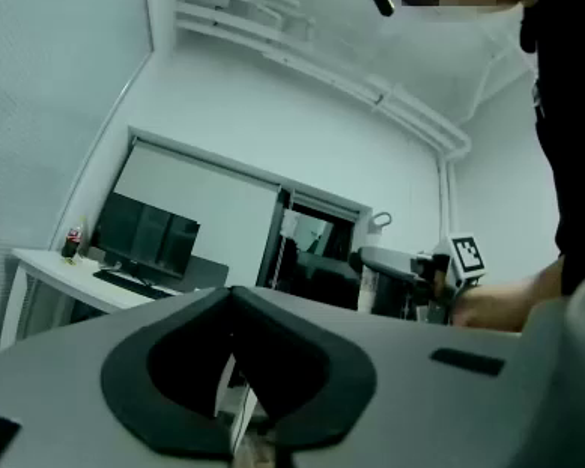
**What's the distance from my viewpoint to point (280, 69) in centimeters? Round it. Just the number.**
183

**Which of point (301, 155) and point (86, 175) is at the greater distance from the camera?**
point (301, 155)

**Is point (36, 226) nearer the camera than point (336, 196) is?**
yes

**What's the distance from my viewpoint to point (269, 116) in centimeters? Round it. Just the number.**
173

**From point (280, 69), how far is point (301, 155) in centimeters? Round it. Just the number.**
94

